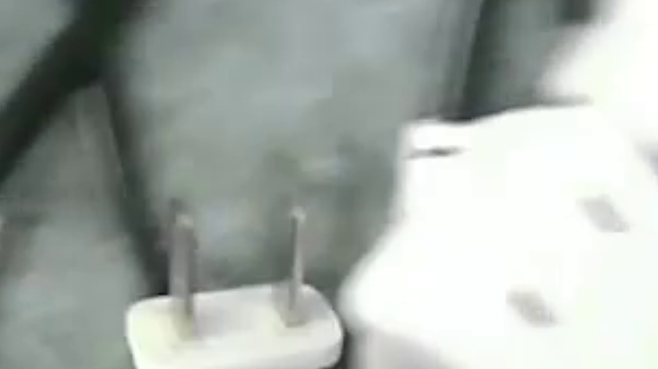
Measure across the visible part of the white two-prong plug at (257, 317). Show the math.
Physical size: about 2.5 cm
Endpoints: (130, 342), (328, 304)
Size in the image = sqrt((328 - 130)^2 + (342 - 304)^2) = 202 px
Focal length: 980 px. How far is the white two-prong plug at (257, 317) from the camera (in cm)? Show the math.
Distance = focal length * physical size / size in the image = 980 * 2.5 / 202 = 12.1 cm
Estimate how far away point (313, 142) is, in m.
0.123
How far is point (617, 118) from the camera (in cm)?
10.0
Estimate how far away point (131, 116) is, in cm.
12.2
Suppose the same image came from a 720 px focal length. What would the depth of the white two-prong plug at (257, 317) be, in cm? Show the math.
Distance = focal length * physical size / size in the image = 720 * 2.5 / 202 = 8.9 cm
